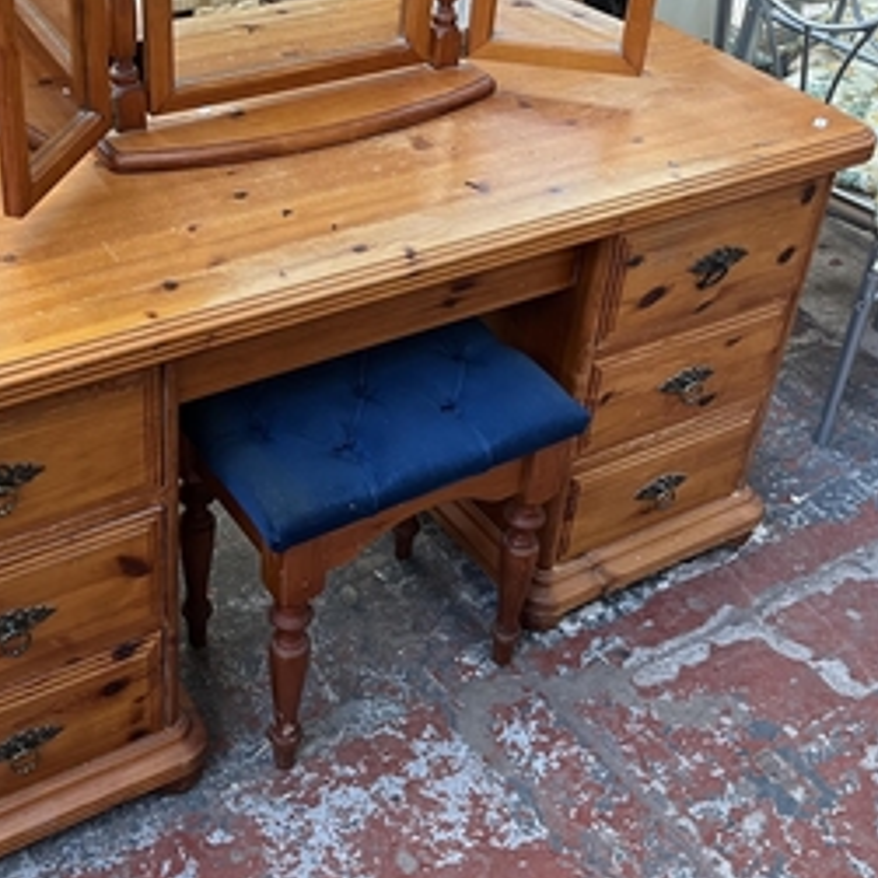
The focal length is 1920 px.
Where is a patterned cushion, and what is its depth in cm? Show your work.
Position in the image: (376, 428)
Edge pixels: (208, 466), (568, 393)
Span in pixels = √((568 - 208)² + (466 - 393)²) = 367 px
Actual span ≈ 41.9 cm
Depth = focal length · actual span / span in pixels = 1920 · 41.9 / 367 = 219.2 cm
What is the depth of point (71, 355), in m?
1.88
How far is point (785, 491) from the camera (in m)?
2.80
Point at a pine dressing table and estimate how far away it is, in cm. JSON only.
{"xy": [197, 278], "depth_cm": 200.1}
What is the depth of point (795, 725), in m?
2.40
